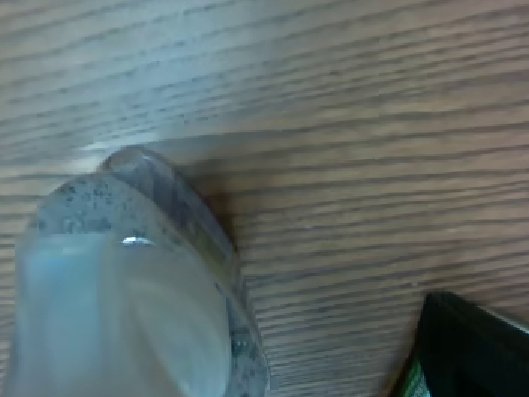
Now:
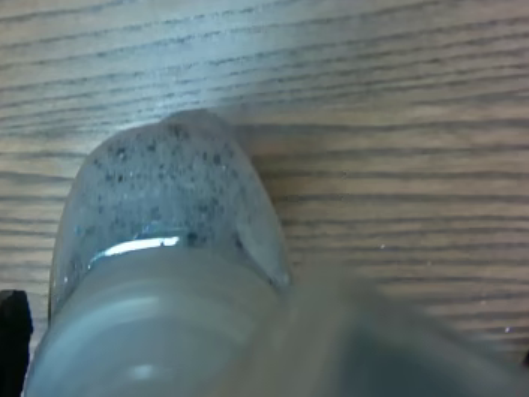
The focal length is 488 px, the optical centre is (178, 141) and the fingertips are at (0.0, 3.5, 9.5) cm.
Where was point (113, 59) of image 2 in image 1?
[73, 93]
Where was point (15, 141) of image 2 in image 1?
out of view
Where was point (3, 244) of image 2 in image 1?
out of view
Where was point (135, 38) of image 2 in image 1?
[90, 74]
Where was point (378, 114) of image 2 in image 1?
[293, 119]
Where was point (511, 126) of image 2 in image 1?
[400, 120]
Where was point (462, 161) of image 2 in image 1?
[364, 151]
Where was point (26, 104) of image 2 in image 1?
[3, 136]
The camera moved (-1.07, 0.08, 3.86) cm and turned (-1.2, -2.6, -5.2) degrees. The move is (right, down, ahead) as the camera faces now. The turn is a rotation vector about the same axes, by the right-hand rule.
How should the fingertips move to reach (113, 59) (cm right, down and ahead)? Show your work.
Same point in image 1: (73, 93)
Lens distortion: small
Without the rotation = (73, 93) rotated by (1.2, 2.6, 5.2) degrees = (101, 75)
Parallax in y = 75 - 59 = 16 px
Pixels from centre = 75 - 141 = -66 px
Depth = (focal length * move down - pixels from centre * move ahead) / parallax = (488 * 0.08 - (-66) * 3.86) / 16 = (39.04 - (-254.76)) / 16 = 293.8 / 16 = 18.4 cm
Right of the camera = (x - centre x) * depth / focal length = (113 - 178) * 18.4 / 488 = -2.5 cm
Down from the camera = (y - centre y) * depth / focal length = (59 - 141) * 18.4 / 488 = -3.1 cm
Offset = (right, down, depth) - fingertips = (-2.5, -3.1, 18.4) - (0.0, 3.5, 9.5) = (-2.5, -6.6, 8.9) cm
Between the fingers? no
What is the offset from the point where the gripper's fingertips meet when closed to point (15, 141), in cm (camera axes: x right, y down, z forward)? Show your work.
Same point in image 1: out of view, so can't triangulate
Depth: about 19.3 cm
Right of the camera = (x - centre x) * depth / focal length = (15 - 178) * 19.3 / 488 = -6.4 cm
Down from the camera = (y - centre y) * depth / focal length = (141 - 141) * 19.3 / 488 = 0.0 cm
Offset = (right, down, depth) - fingertips = (-6.4, 0.0, 19.3) - (0.0, 3.5, 9.5) = (-6.4, -3.5, 9.8) cm
Between the fingers? no
